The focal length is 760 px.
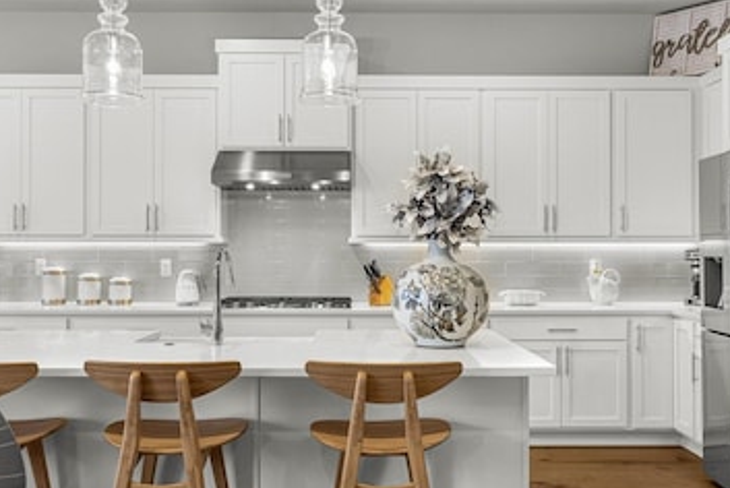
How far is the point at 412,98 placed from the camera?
5029 millimetres

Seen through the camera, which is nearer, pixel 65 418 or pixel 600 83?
pixel 65 418

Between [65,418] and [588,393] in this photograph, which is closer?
[65,418]

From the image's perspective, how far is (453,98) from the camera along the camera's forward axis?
16.5ft

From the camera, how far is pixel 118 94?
8.54 ft

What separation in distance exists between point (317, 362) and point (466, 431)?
67 cm

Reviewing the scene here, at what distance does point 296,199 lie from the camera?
210 inches

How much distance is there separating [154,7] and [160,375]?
372cm

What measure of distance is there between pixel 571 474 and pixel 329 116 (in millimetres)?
2645

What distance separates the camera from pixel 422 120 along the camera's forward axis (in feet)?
16.5

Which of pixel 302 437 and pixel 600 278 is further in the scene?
pixel 600 278

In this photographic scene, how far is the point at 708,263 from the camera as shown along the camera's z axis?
399cm

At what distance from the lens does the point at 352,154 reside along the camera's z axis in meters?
4.98

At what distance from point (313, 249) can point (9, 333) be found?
229cm

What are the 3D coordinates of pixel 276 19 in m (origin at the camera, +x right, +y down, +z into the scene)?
(-0.63, -1.58, 5.34)

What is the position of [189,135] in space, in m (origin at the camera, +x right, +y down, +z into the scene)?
(-1.17, -0.72, 5.02)

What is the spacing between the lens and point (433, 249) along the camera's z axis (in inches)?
109

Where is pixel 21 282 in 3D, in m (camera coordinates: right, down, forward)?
(-2.43, 0.27, 5.33)

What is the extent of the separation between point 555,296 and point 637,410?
959 millimetres

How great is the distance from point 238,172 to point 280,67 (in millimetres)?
761

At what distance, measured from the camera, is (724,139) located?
4064mm
